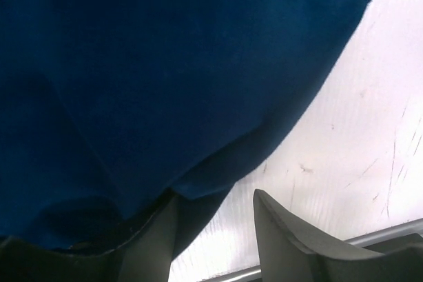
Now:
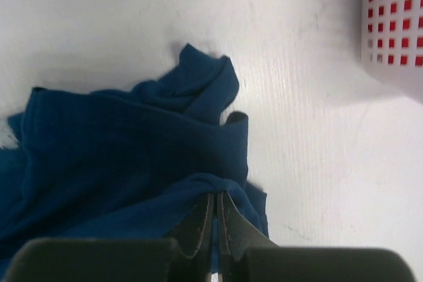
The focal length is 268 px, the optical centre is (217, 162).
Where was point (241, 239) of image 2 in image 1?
on the gripper
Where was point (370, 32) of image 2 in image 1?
out of view
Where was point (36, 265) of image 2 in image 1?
on the gripper
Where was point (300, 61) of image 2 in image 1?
out of view
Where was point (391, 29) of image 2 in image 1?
out of view
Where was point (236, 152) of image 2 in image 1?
out of view
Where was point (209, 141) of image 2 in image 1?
out of view
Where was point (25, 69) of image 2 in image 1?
out of view
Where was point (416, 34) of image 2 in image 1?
out of view
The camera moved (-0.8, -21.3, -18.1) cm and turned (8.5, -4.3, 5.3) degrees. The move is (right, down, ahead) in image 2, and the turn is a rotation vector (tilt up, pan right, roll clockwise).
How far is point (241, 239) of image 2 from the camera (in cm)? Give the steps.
In image 1: it moves with the camera, so can't triangulate
Depth by eye ≈ 7.8 cm
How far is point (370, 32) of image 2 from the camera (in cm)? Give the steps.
In image 1: out of view, so can't triangulate
Depth by eye ≈ 20.2 cm
